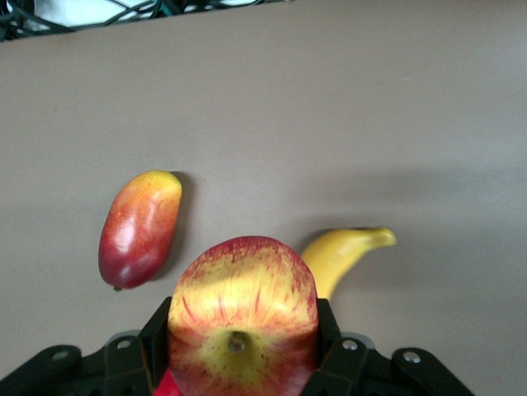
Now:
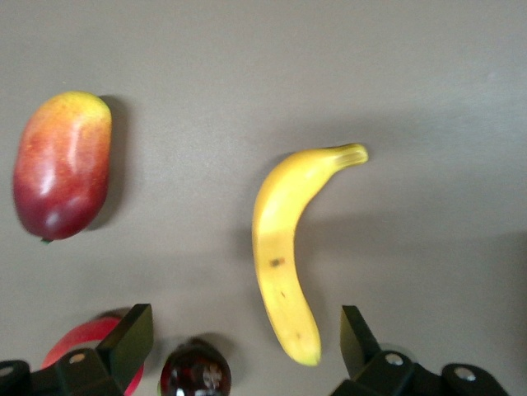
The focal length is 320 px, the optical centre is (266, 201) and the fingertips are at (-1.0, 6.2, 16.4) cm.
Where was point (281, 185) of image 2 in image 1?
[318, 259]
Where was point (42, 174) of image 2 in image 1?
[126, 236]
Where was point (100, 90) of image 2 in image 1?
[173, 167]
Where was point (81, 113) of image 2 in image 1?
[162, 189]
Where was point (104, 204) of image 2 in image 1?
[166, 261]
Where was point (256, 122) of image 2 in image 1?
[298, 199]
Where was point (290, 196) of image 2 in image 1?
[327, 270]
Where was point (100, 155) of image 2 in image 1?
[170, 222]
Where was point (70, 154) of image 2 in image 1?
[149, 222]
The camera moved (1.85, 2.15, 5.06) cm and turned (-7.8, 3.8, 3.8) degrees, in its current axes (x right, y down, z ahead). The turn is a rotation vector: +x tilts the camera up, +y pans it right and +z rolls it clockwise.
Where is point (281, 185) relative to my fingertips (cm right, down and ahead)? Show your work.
In image 1: (318, 259)
Lens distortion: small
Without the rotation = (318, 259) rotated by (7.8, -3.8, -3.8) degrees = (298, 212)
Parallax in y = 212 - 185 = 27 px
Pixels from centre = 212 - 201 = 11 px
Depth = (focal length × move down - pixels from centre × move ahead) / parallax = (320 × 2.15 - 11 × 5.06) / 27 = (688 - 55.66) / 27 = 632.34 / 27 = 23.4 cm
Right of the camera = (x - centre x) × depth / focal length = (281 - 266) × 23.4 / 320 = 1.1 cm
Down from the camera = (y - centre y) × depth / focal length = (185 - 201) × 23.4 / 320 = -1.2 cm
Offset = (right, down, depth) - fingertips = (1.1, -1.2, 23.4) - (-1.0, 6.2, 16.4) = (2.1, -7.4, 7.0) cm
Is that point where the fingertips would close? no
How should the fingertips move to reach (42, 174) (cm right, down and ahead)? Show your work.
In image 1: (126, 236)
Lens distortion: small
Without the rotation = (126, 236) rotated by (7.8, -3.8, -3.8) degrees = (102, 203)
Parallax in x = 102 - 42 = 60 px
Pixels from centre = 102 - 266 = -164 px
Depth = (focal length × move right - pixels from centre × move ahead) / parallax = (320 × 1.85 - (-164) × 5.06) / 60 = (592 - (-829.84)) / 60 = 1421.84 / 60 = 23.7 cm
Right of the camera ≈ -16.8 cm
Down from the camera ≈ -2.0 cm
Offset = (right, down, depth) - fingertips = (-16.8, -2.0, 23.7) - (-1.0, 6.2, 16.4) = (-15.8, -8.2, 7.3) cm
Is that point where the fingertips would close? no
